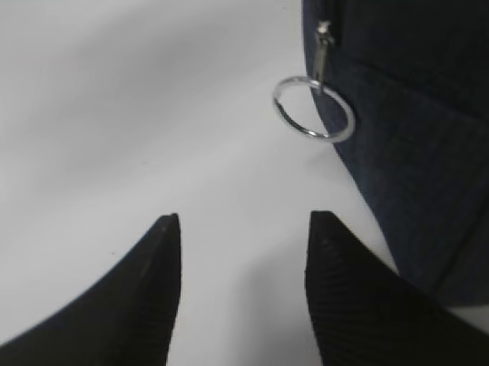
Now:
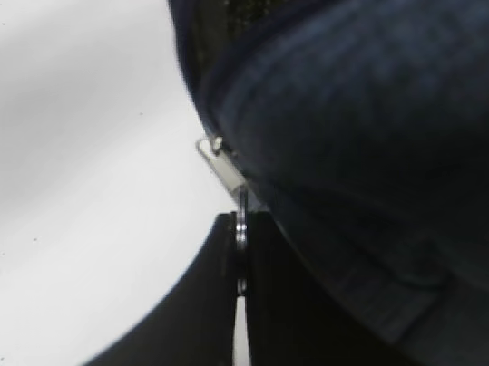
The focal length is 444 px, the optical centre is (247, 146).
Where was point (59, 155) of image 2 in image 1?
[162, 106]
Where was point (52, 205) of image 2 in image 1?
[155, 144]
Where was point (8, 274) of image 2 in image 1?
[118, 194]
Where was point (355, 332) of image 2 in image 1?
on the gripper
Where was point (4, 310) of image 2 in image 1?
[114, 222]
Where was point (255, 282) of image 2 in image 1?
on the gripper
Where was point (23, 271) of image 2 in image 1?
[130, 193]
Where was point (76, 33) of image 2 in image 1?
[179, 13]
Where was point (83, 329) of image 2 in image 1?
hidden
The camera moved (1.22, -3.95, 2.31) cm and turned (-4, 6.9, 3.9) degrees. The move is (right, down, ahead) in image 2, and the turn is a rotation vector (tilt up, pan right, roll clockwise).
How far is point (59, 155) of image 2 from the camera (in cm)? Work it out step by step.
Same point in image 1: (162, 106)
Lens distortion: small
Corrected for the turn = (162, 106) rotated by (4, -6.9, -3.9) degrees = (100, 81)
Shift in y = 81 - 155 = -74 px
Pixels from centre = 81 - 146 = -65 px
Depth = (focal length * move down - pixels from centre * move ahead) / shift = (444 * (-3.95) - (-65) * 2.31) / (-74) = (-1753.8 - (-150.15)) / (-74) = -1603.65 / (-74) = 21.7 cm
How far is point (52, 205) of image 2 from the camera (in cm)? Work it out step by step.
Same point in image 1: (155, 144)
Lens distortion: small
Corrected for the turn = (155, 144) rotated by (4, -6.9, -3.9) degrees = (96, 121)
Shift in y = 121 - 205 = -84 px
Pixels from centre = 121 - 146 = -25 px
Depth = (focal length * move down - pixels from centre * move ahead) / shift = (444 * (-3.95) - (-25) * 2.31) / (-84) = (-1753.8 - (-57.75)) / (-84) = -1696.05 / (-84) = 20.2 cm
